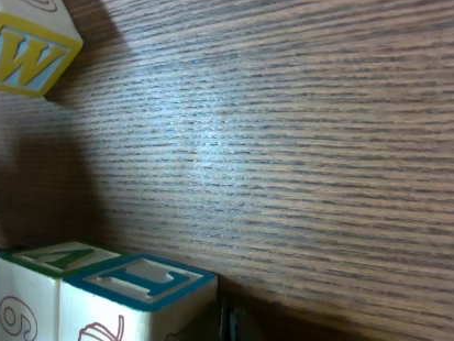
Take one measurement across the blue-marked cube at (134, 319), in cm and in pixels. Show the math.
Real span: about 3.3 cm
Edges: (59, 318), (192, 320)
Span in pixels = sqrt((192 - 59)^2 + (320 - 318)^2) = 133 px
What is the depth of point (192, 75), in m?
0.102
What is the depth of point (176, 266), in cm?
10.4
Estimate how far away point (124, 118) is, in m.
0.115
